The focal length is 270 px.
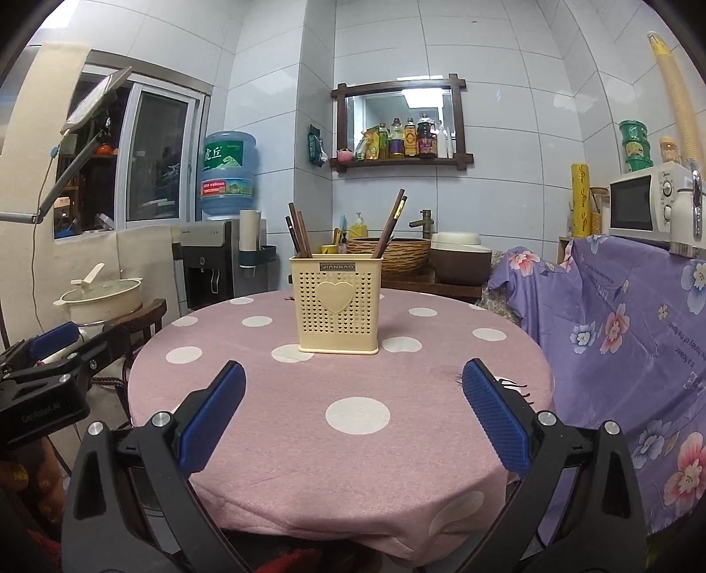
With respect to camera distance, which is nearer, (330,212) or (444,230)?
(444,230)

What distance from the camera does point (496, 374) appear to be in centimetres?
34.2

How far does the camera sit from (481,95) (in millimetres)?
1098

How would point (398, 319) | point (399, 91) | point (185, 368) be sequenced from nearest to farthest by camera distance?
point (185, 368) < point (398, 319) < point (399, 91)

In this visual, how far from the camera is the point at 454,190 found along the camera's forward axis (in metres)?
1.284

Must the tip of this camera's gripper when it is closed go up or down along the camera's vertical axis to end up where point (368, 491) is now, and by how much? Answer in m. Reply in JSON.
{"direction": "down", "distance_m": 0.131}

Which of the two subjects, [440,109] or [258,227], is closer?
[258,227]

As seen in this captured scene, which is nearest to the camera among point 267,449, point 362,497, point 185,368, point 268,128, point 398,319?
point 362,497

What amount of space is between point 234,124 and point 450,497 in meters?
1.644

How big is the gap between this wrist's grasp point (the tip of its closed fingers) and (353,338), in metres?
0.302

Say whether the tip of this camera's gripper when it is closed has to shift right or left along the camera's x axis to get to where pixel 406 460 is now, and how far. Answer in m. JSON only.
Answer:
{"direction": "right", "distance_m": 0.047}

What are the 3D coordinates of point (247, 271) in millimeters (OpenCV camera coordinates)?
(-444, -55, 1076)

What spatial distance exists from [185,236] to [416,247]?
1.018 meters

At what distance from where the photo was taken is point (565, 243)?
3.468 feet

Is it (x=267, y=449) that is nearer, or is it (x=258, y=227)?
(x=267, y=449)

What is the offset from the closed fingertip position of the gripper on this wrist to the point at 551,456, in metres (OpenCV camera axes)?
(0.051, 0.009, -0.083)

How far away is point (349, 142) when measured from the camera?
1.431m

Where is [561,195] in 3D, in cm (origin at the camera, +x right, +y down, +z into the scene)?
(110.3, -47.1, 107.0)

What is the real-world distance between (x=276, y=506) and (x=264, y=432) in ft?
0.317

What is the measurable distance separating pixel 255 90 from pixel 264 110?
18.1 cm

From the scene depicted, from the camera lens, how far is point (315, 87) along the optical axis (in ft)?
3.867

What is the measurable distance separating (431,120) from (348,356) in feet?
4.188

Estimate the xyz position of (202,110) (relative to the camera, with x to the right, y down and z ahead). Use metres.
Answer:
(-0.808, -0.929, 1.061)

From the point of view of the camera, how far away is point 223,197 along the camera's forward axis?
102.4cm

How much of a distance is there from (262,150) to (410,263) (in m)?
0.889

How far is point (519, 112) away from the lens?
1046 mm

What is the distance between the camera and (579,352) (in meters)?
0.682
